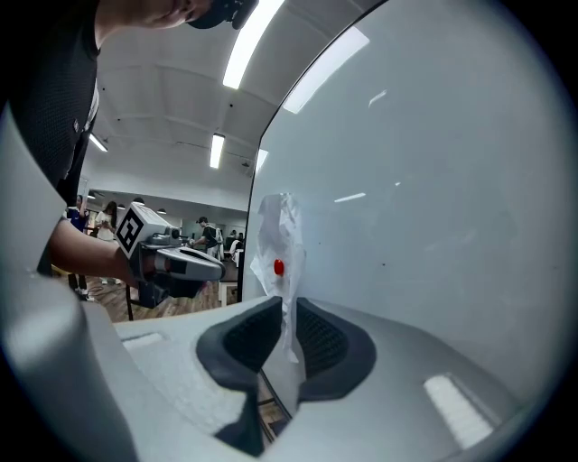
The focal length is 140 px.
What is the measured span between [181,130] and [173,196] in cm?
184.8

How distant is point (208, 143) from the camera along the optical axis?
2.979m

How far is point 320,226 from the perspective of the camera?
6.94 inches

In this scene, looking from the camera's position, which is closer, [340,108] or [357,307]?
[357,307]

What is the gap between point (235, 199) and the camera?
4277 millimetres

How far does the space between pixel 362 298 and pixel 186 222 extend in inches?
227.03

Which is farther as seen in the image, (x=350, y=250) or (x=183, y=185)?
(x=183, y=185)

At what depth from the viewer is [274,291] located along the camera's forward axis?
256 millimetres

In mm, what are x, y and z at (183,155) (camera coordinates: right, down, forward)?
(-3122, -2185, 3120)

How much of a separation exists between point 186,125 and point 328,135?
4.032 metres

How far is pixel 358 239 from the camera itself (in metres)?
0.125

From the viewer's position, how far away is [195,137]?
8.816ft

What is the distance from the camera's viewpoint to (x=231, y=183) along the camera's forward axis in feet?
13.544

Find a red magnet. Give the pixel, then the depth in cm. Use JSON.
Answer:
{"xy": [277, 267], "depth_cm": 24.9}

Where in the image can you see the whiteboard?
[433, 180]

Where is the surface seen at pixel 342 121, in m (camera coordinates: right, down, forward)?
(0.074, -0.152, 0.154)

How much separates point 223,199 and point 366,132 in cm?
460.5

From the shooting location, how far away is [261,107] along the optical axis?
218.3cm

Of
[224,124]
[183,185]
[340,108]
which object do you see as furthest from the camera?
[183,185]
